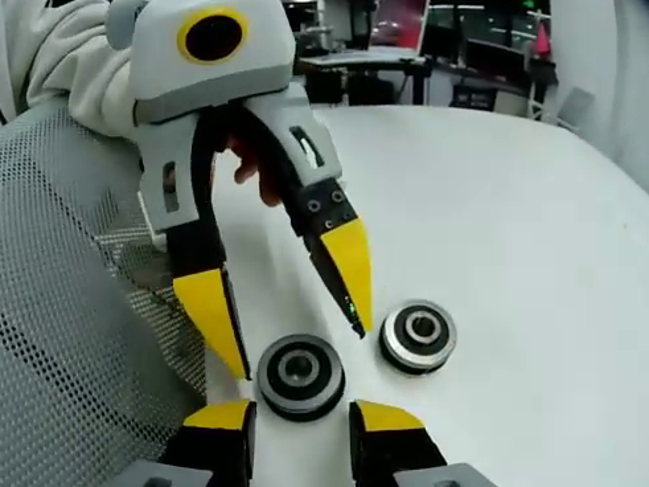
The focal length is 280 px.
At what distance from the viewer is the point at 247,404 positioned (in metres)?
0.097

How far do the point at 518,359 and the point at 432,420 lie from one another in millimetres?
73

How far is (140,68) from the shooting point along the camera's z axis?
0.081 meters

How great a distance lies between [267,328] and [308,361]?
45 mm

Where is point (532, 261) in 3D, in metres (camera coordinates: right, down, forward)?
(0.185, 0.012, 0.197)

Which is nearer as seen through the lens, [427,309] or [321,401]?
[321,401]

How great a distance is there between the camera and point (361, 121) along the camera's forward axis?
1.533 feet

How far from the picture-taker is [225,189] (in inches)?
11.43

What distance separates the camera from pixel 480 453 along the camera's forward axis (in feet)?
0.314

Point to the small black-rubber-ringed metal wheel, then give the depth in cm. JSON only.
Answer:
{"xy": [300, 379], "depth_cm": 12.0}

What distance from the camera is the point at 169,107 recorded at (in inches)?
4.11

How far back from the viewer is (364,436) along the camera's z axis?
2.85 inches

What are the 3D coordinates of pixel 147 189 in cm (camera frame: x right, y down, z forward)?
(-7.9, -2.6, 10.7)

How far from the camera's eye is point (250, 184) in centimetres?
29.5

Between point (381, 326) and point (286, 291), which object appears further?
point (286, 291)

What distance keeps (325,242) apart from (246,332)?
3.30 inches

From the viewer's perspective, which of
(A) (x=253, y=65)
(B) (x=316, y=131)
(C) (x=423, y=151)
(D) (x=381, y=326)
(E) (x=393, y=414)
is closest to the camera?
(E) (x=393, y=414)

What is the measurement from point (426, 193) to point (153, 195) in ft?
0.811
